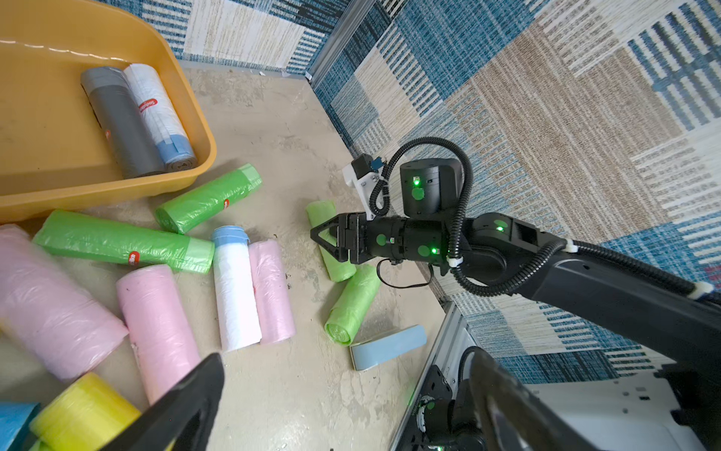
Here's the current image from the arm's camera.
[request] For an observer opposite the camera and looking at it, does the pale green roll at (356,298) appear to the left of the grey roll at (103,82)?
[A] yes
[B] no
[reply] A
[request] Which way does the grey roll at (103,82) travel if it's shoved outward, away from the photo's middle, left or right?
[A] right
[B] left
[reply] B
